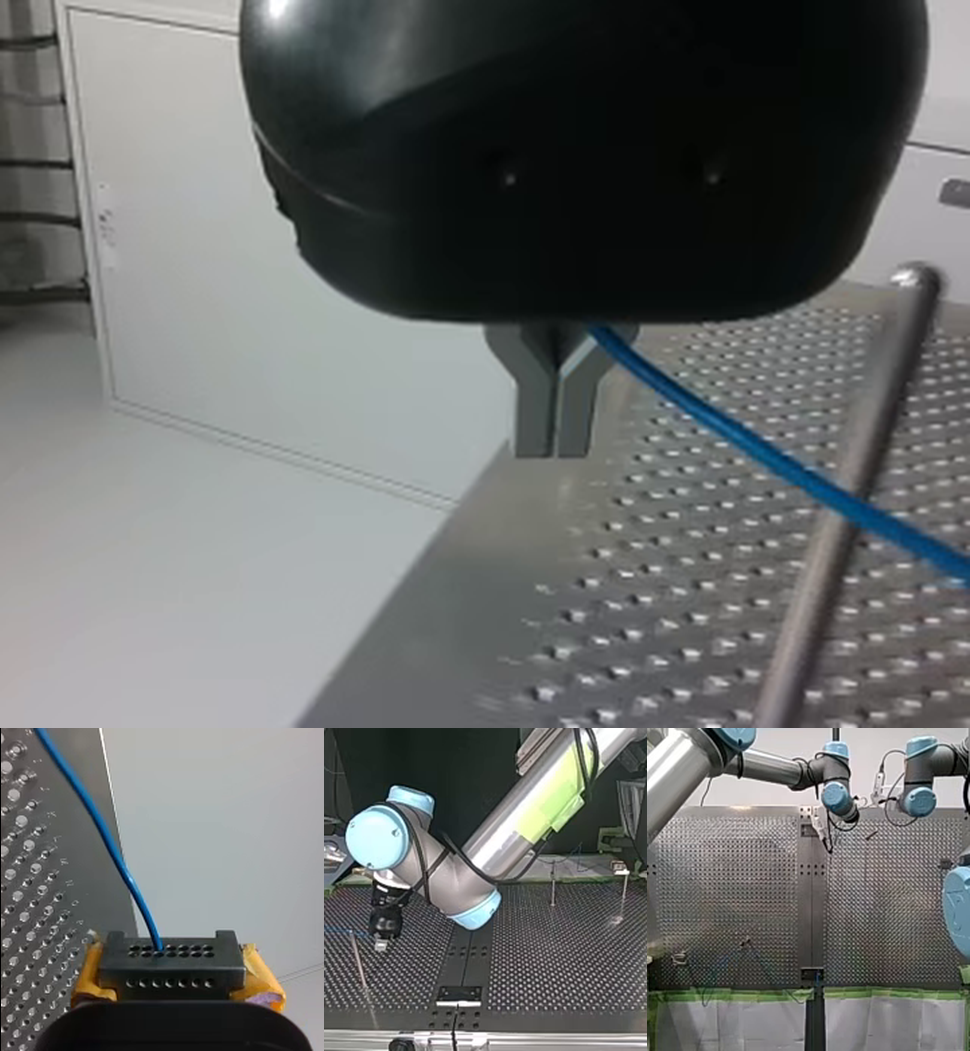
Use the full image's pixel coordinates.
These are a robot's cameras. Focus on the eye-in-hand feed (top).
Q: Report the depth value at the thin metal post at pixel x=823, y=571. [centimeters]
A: 24.3 centimeters.
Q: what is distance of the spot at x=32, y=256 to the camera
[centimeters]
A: 186.4 centimeters.
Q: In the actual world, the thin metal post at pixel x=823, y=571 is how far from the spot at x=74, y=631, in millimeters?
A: 1166 millimeters.
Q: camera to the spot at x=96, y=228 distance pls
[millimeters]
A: 1535 millimeters.
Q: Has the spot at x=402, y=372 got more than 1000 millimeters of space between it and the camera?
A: Yes.
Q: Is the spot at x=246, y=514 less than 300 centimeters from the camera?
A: Yes.
